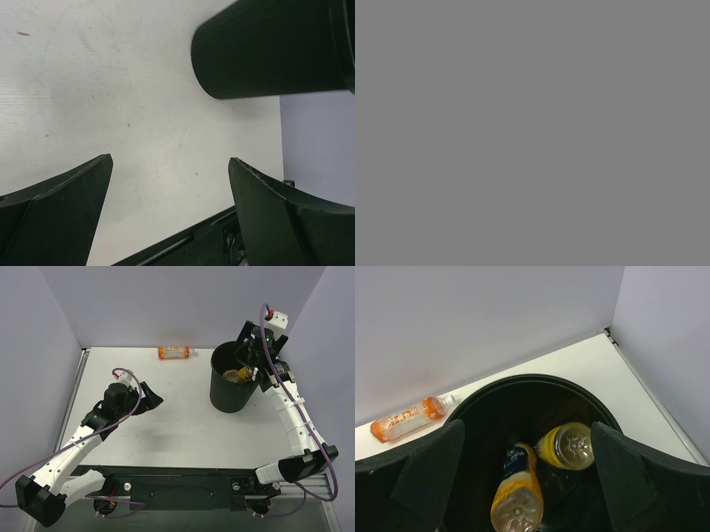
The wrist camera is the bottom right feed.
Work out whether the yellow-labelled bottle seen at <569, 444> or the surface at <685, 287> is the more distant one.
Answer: I'd go with the surface at <685, 287>.
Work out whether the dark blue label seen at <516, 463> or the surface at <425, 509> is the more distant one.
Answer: I'd go with the dark blue label seen at <516, 463>.
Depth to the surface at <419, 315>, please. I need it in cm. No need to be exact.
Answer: Estimated at 42 cm.
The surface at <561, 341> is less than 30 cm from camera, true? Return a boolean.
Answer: False
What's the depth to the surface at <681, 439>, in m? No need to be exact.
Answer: 0.48 m from the camera.
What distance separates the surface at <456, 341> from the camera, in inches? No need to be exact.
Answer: It's roughly 20 in from the lens.
